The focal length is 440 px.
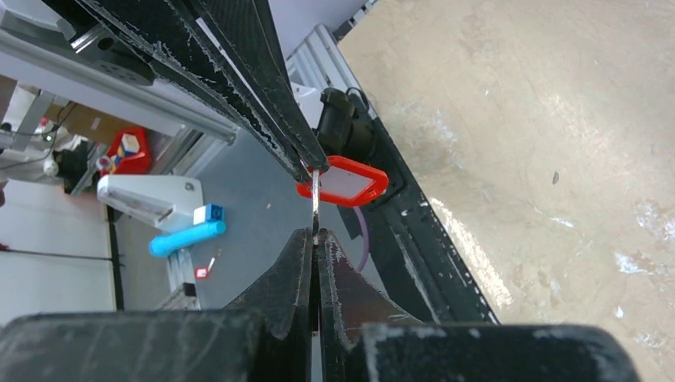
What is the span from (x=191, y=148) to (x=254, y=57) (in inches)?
38.18

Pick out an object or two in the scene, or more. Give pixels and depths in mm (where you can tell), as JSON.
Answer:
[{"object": "keyring", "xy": [316, 203]}, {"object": "keys", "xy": [342, 181], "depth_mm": 161}]

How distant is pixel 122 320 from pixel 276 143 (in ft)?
0.35

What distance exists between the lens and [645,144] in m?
0.45

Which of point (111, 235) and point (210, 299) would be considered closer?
point (210, 299)

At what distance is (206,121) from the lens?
0.86 m

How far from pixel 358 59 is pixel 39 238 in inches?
99.89

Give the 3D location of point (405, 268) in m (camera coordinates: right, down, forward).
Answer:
(0.089, 0.103, 0.581)

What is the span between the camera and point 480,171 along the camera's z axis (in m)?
0.55

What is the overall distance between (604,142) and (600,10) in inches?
6.38

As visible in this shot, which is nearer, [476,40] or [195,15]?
[195,15]

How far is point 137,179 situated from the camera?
0.83 m

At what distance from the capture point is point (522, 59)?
1.818 feet

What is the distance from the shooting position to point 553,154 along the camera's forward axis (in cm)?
50.3

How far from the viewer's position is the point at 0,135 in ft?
3.27

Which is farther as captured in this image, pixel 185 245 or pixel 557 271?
pixel 185 245

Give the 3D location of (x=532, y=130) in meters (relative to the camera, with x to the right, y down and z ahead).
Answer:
(0.232, -0.072, 0.525)

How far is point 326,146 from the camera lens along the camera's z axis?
1.840 feet
